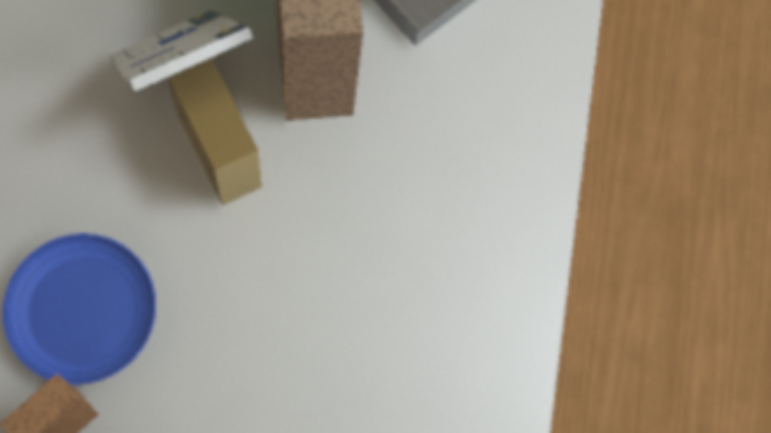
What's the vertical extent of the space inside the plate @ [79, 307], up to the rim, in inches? 0.6 inches
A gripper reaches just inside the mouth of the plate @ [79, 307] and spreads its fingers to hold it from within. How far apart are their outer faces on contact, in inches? 5.3 inches
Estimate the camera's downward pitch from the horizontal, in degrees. 74 degrees
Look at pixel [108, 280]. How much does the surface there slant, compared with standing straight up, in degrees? 89 degrees
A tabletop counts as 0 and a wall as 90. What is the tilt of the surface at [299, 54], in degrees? 90 degrees
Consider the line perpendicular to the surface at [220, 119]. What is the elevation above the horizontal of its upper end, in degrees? 90 degrees
